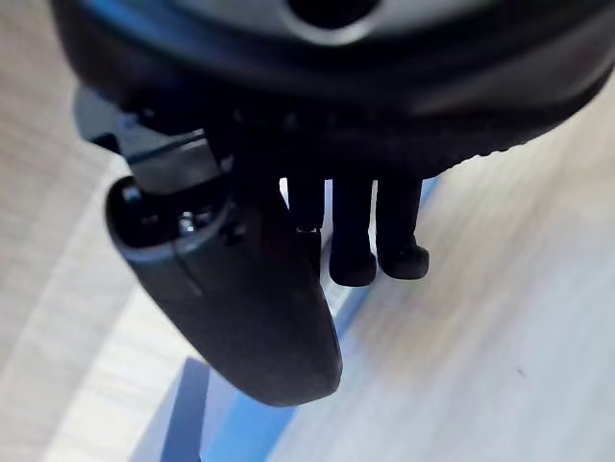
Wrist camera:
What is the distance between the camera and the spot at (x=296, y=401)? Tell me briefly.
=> 85 mm or so.
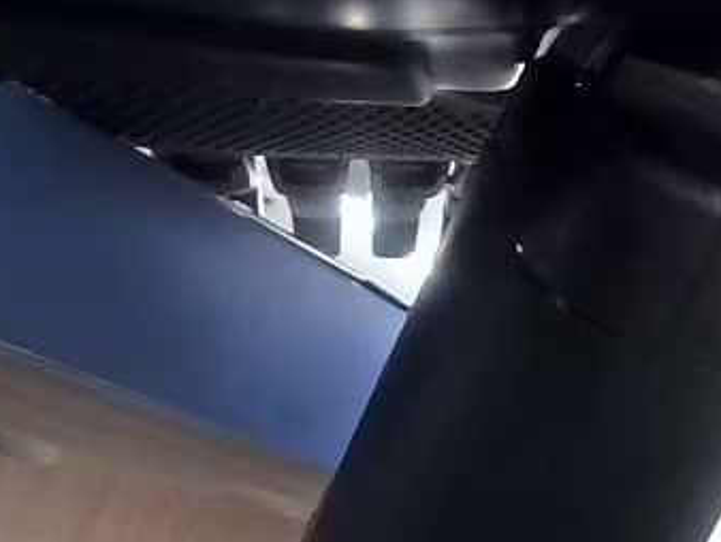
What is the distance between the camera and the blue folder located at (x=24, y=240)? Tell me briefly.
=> 98 mm or so.
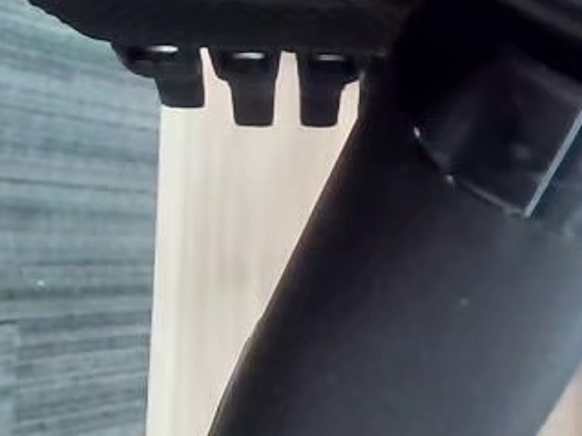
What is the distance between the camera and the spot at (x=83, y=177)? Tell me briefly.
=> 528 mm or so.
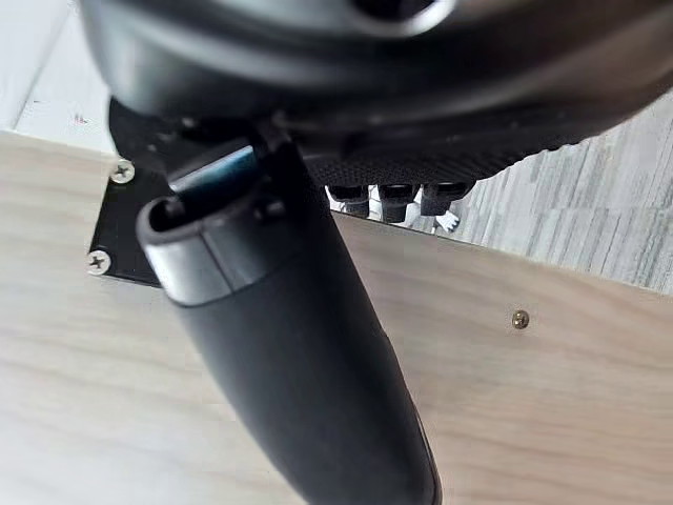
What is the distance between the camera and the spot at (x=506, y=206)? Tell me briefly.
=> 1086 mm or so.
